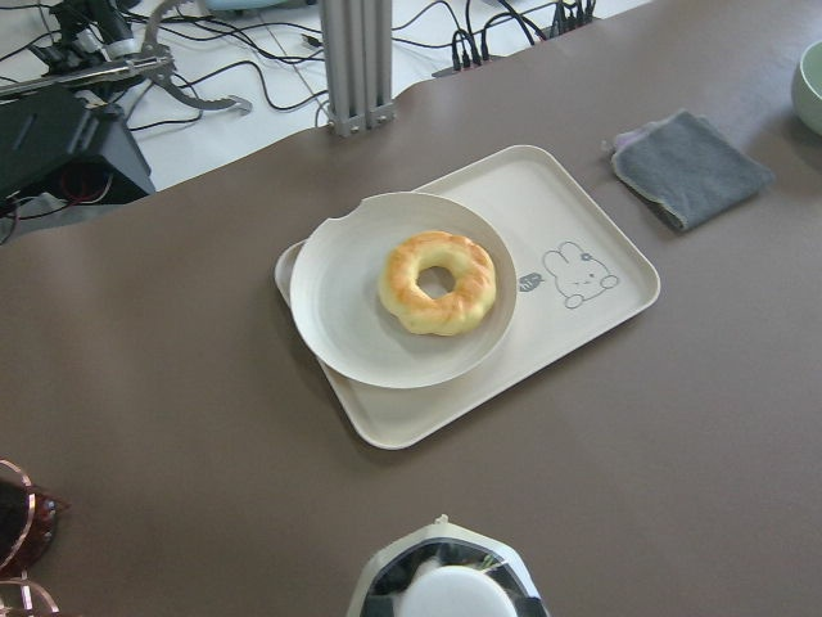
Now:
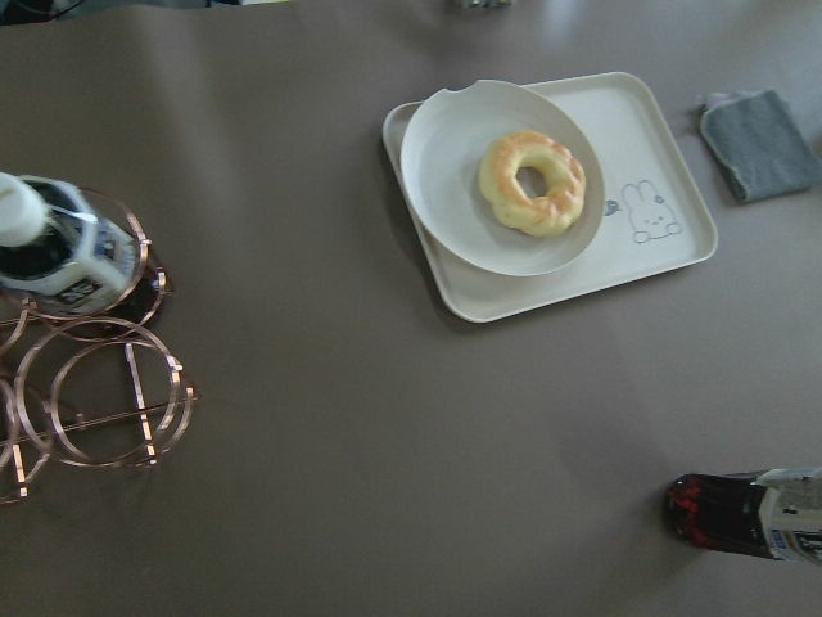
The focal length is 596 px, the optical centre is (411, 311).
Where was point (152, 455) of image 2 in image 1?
out of view
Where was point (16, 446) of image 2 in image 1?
out of view
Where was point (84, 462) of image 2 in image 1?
out of view
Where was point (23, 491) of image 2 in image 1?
out of view
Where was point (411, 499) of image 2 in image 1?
out of view
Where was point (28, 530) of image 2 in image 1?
out of view
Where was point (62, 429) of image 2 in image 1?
out of view
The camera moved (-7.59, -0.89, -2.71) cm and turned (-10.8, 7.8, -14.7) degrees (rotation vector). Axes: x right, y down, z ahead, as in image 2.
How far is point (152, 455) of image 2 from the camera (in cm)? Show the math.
Same point in image 1: out of view, so can't triangulate
Depth ≈ 44.0 cm
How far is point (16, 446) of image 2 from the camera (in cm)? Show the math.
Same point in image 1: out of view, so can't triangulate
Depth ≈ 42.1 cm
